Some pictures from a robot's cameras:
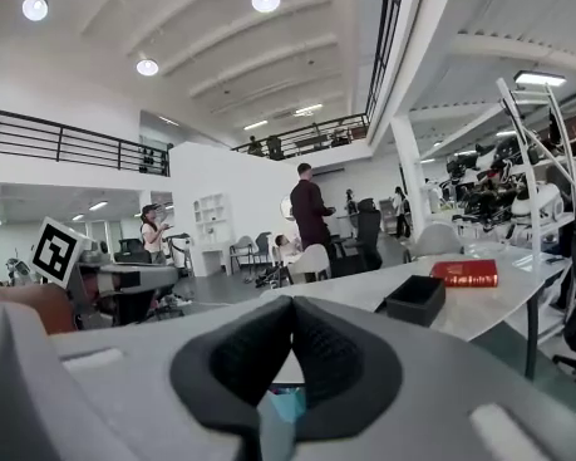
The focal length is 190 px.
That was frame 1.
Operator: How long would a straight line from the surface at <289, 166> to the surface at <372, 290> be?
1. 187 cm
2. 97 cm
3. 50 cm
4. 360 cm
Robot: 4
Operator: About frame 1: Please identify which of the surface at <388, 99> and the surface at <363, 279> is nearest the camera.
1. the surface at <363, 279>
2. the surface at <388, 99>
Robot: 1
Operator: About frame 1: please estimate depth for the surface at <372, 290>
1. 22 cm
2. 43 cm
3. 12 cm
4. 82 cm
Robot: 4
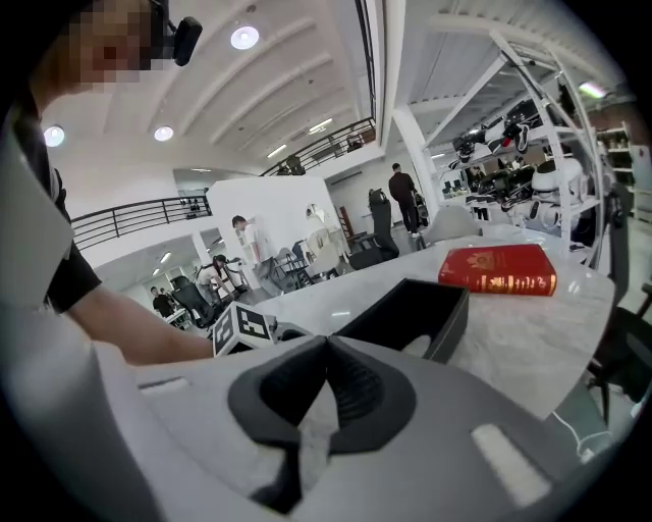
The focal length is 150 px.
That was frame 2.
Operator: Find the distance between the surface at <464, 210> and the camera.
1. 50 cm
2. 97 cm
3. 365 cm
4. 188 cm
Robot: 2
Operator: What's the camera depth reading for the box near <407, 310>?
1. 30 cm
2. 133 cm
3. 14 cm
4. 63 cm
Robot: 1
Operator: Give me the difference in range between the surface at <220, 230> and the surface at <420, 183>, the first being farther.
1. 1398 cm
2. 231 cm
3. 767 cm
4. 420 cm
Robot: 2
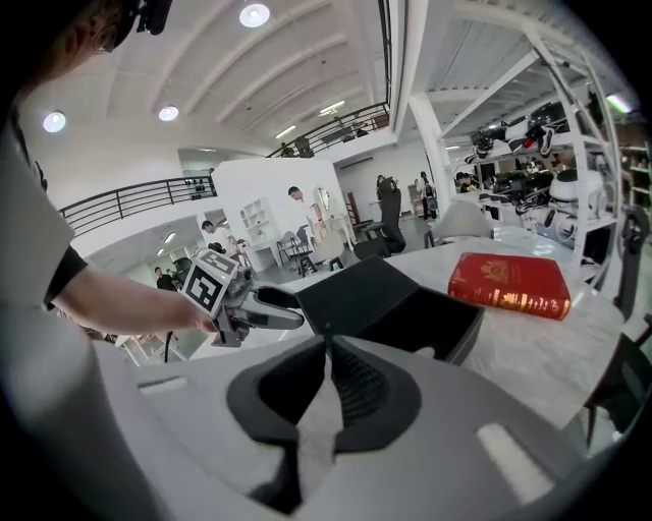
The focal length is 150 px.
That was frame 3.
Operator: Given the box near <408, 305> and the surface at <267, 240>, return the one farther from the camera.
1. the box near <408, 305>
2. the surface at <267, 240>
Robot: 2
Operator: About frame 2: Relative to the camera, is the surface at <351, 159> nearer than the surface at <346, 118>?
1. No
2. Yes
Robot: 2
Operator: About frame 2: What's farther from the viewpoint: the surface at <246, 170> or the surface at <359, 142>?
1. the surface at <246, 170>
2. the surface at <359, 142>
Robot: 1
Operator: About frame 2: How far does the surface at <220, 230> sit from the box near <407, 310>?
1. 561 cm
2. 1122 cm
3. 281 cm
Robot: 1
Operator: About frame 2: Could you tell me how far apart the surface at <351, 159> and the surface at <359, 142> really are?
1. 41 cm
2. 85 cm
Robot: 2
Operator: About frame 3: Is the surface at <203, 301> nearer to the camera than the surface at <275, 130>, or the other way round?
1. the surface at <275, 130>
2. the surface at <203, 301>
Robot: 2
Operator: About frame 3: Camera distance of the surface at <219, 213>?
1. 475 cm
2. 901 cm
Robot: 1
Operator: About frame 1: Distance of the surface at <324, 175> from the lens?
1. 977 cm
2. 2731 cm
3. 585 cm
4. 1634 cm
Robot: 3
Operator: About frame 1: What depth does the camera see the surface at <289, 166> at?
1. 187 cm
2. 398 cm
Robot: 2
